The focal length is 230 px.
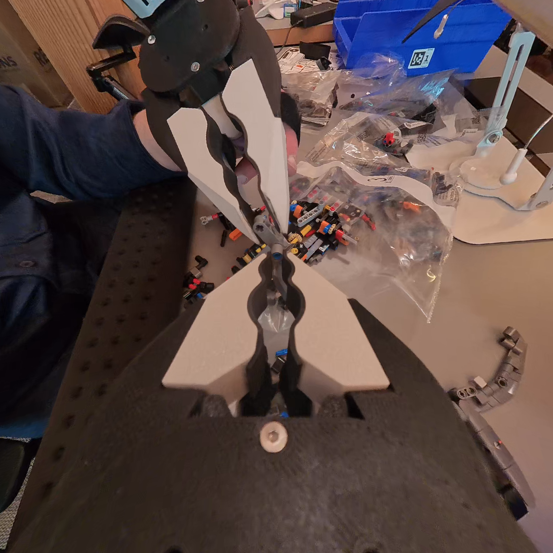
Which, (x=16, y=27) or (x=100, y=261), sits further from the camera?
(x=16, y=27)

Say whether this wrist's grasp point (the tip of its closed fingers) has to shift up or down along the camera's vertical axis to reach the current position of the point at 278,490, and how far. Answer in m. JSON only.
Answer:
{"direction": "down", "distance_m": 0.054}

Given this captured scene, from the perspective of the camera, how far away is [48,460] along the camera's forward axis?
0.587 feet

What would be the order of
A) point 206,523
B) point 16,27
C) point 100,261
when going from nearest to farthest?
point 206,523 < point 100,261 < point 16,27

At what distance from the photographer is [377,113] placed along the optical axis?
373 millimetres

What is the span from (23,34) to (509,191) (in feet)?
10.210

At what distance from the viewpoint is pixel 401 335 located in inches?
9.16

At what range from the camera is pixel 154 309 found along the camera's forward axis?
0.235m

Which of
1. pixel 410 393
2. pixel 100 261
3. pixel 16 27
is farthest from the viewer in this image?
pixel 16 27

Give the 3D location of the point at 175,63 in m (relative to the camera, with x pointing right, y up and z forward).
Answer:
(-0.064, 0.134, 0.146)

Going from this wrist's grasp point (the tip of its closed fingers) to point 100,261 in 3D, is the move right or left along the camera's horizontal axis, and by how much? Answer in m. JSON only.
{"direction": "left", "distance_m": 0.284}

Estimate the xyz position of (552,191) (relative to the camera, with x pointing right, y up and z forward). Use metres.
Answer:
(0.311, 0.096, 0.262)

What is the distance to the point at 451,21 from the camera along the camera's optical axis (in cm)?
42.0

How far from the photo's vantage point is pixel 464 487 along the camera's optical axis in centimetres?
4.6

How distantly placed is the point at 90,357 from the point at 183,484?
0.236 m

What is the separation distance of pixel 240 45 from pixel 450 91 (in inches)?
14.18

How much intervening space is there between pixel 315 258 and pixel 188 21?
21.5cm

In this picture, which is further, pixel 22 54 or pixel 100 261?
pixel 22 54

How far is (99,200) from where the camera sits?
1.385 feet

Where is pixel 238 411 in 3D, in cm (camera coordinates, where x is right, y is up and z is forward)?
(-3.3, -11.8, 20.3)

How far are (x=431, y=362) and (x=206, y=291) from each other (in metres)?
0.239

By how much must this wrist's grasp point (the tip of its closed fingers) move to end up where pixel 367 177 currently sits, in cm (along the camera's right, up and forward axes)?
(10.8, 10.3, 12.4)

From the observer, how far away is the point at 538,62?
1.545m

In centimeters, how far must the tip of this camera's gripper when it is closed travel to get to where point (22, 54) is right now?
296.0

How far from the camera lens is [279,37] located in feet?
1.996

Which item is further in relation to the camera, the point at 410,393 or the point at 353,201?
the point at 353,201

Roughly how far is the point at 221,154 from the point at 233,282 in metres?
0.103
